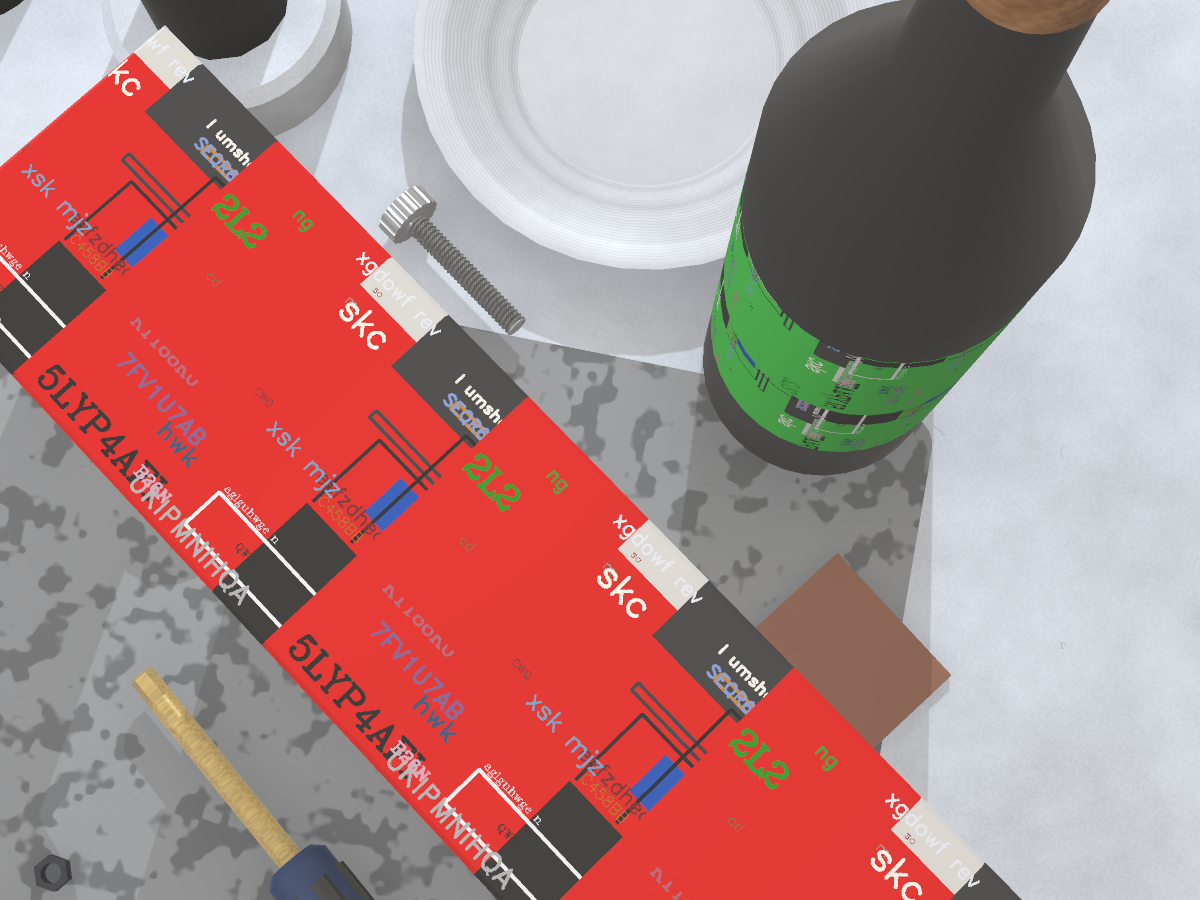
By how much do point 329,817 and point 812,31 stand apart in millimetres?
300

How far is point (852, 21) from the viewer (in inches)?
14.96

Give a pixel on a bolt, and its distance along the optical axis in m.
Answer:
[417, 225], 0.568 m

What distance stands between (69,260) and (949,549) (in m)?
0.35

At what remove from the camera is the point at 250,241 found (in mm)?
277

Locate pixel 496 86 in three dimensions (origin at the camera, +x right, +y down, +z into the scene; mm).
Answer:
(-34, -121, 583)

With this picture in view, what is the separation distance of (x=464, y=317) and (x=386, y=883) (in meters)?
0.18

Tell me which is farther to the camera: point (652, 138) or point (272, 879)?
point (652, 138)

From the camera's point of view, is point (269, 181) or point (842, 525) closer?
point (269, 181)

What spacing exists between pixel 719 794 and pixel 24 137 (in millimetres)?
418

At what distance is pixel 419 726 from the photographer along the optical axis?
26.2cm

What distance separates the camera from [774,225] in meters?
0.39

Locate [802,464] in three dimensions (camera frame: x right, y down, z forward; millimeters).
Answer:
(64, 5, 552)

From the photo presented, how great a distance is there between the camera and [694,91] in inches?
23.12

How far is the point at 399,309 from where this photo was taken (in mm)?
275

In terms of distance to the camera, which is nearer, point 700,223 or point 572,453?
point 572,453

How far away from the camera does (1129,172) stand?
587 mm

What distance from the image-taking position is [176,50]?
0.928 ft
